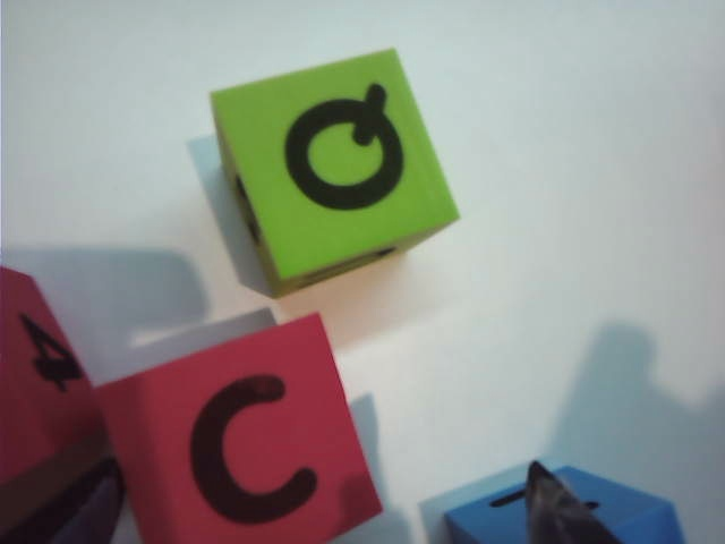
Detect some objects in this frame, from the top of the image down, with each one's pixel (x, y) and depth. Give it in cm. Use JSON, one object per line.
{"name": "green block", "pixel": [332, 169], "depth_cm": 13.1}
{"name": "red block", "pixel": [48, 402], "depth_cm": 11.9}
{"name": "red block", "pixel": [253, 439], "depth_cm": 11.8}
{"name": "blue block", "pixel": [633, 516], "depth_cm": 14.0}

